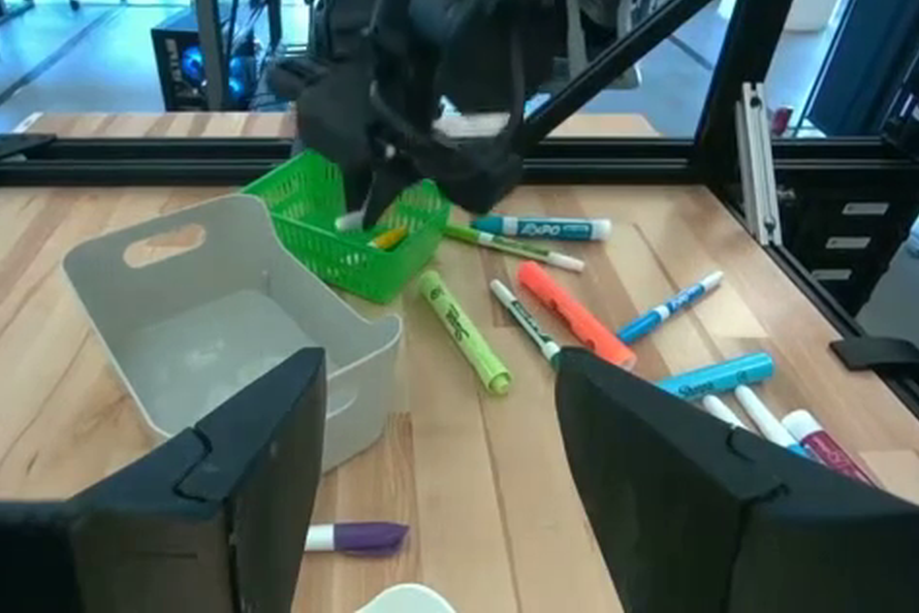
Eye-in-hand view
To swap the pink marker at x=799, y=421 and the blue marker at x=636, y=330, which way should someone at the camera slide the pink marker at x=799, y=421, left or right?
left
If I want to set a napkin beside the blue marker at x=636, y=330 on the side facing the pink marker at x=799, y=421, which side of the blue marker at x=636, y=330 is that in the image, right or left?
right
